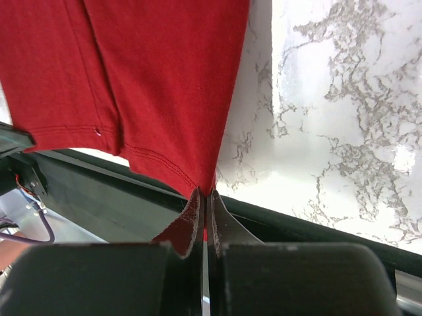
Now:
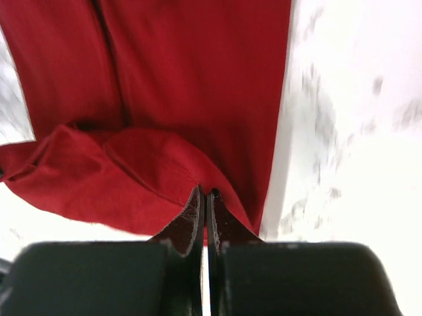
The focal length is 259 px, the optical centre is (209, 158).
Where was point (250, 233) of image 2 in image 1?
on the gripper
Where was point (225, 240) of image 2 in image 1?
on the gripper
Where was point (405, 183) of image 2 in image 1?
out of view
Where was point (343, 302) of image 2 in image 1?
on the gripper
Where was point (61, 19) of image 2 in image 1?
out of view
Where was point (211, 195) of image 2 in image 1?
on the gripper
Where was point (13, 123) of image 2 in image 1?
out of view
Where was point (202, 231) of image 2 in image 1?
on the gripper
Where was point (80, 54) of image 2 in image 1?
out of view
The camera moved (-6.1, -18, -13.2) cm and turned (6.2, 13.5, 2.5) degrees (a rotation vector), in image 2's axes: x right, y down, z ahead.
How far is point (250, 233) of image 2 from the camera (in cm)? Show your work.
Match in image 1: it moves with the camera, so can't triangulate
Estimated depth ≈ 8.5 cm
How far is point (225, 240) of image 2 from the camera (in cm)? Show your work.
Match in image 1: it moves with the camera, so can't triangulate
Estimated depth ≈ 7.7 cm
